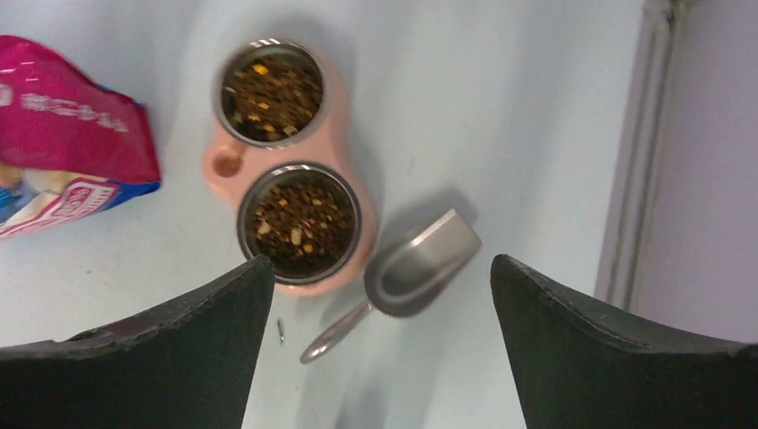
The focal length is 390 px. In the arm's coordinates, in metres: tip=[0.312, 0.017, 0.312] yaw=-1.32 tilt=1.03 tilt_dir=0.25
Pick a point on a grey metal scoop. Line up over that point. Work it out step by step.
Grey metal scoop: pixel (411, 270)
Going straight down, the gripper lands at: (385, 268)
Gap right in the picture ~ 0.029 m
Gap up in the picture ~ -0.002 m
Picture right, in the arm's axes = (cos(yaw), sin(yaw)) = (cos(-1.32), sin(-1.32)) = (0.248, -0.969)
Picture up, in the arm's axes = (-sin(yaw), cos(yaw)) = (0.969, 0.248)
Move = gap right * picture right + gap up * picture up = 0.029 * (0.248, -0.969) + (-0.002) * (0.969, 0.248) = (0.005, -0.029) m
New position = tip + move = (0.312, 0.017) + (0.005, -0.029) = (0.317, -0.012) m
Distance to move = sqrt(0.005**2 + (-0.029)**2) = 0.029 m
Lined up to begin with (within 0.02 m)? 0.029 >= 0.02, so no
